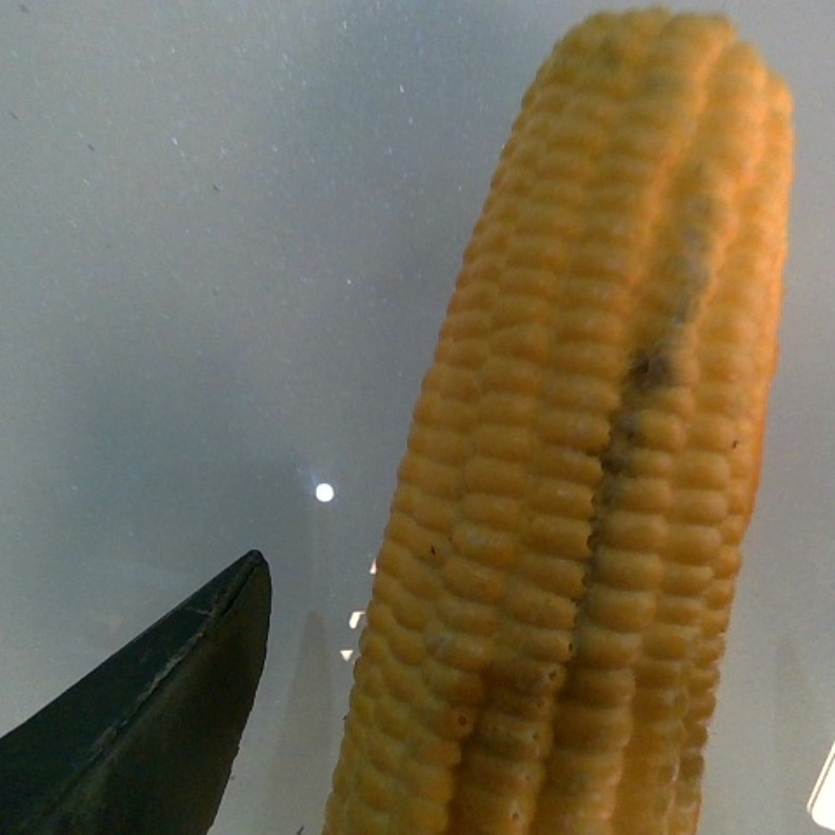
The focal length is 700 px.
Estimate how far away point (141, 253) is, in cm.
11.5
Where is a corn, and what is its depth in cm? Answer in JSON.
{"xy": [541, 644], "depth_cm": 7.0}
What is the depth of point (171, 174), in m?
0.115
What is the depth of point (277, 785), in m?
0.119
